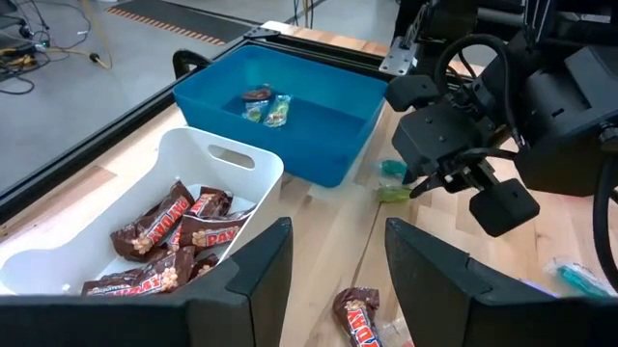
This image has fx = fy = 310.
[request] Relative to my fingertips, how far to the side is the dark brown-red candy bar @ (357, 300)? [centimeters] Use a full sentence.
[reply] Lining my fingers up with the dark brown-red candy bar @ (357, 300) takes a sideways move of 3.0 cm to the right.
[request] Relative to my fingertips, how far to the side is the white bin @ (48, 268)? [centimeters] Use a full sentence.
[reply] Lining my fingers up with the white bin @ (48, 268) takes a sideways move of 21.6 cm to the left.
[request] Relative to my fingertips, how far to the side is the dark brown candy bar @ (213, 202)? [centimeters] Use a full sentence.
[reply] Lining my fingers up with the dark brown candy bar @ (213, 202) takes a sideways move of 11.3 cm to the left.
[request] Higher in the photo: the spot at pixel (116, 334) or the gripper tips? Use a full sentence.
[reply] The gripper tips are higher in the photo.
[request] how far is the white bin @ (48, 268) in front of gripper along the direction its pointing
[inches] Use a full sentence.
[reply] The white bin @ (48, 268) lies ahead of the gripper tips, along the gripper axis, by 4.1 in.
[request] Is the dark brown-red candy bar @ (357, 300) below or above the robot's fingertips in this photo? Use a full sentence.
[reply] The dark brown-red candy bar @ (357, 300) appears below the robot's fingertips in the photo.
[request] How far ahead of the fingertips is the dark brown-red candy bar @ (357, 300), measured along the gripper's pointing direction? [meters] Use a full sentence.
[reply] The dark brown-red candy bar @ (357, 300) lies ahead of the gripper tips, along the gripper axis, by 0.125 m.
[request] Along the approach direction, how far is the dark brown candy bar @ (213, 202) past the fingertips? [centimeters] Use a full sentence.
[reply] The approach depth from the fingertips to the dark brown candy bar @ (213, 202) is about 20.2 cm.
